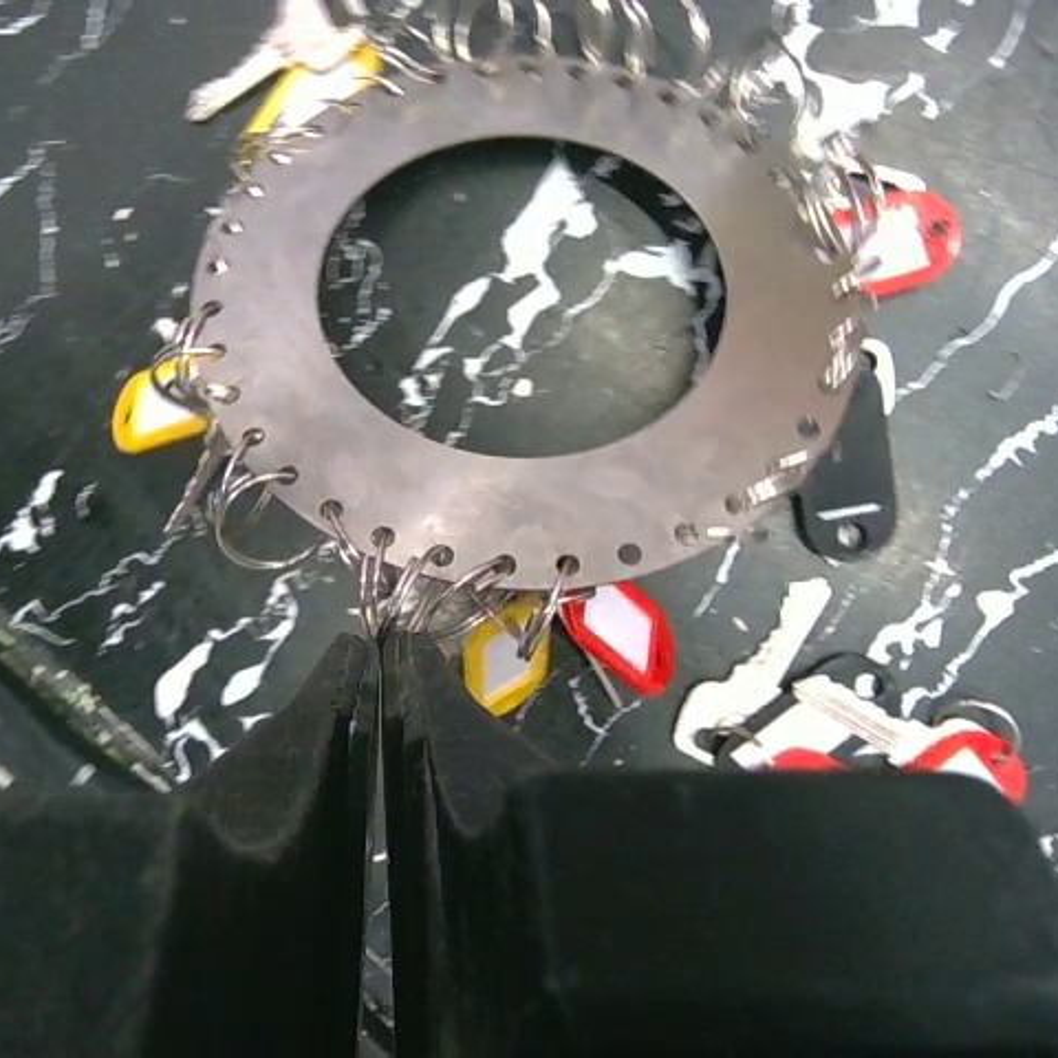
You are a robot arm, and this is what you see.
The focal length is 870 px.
Is a rightward sweep from the image centre the one that risks meeting the silver key at column 721, row 704?

yes

If the silver key at column 721, row 704 tows the yellow tag at column 501, row 682 behind it, which way is the pair heading in the image, right or left?

right

